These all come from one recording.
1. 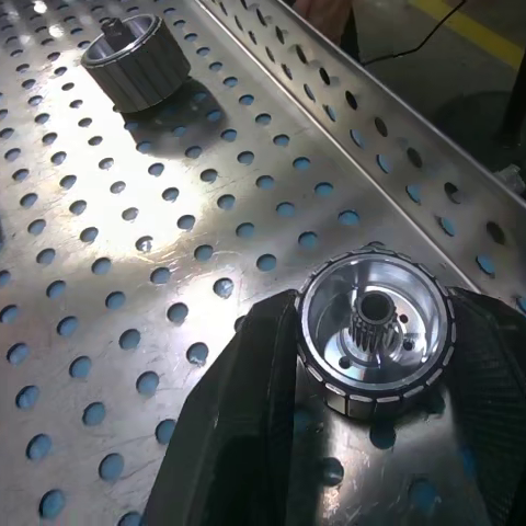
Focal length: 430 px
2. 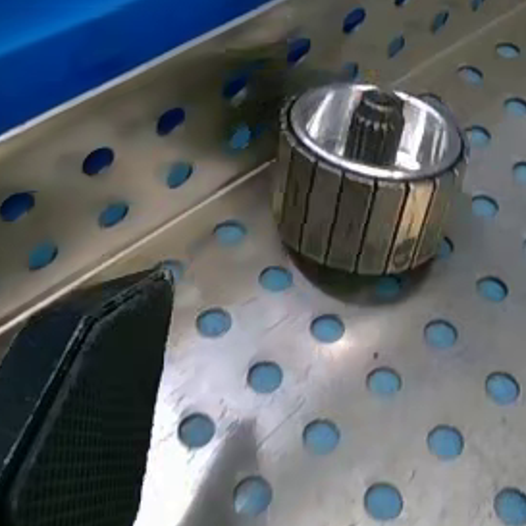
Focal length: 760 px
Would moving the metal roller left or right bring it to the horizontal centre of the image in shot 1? right
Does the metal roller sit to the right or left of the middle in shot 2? right
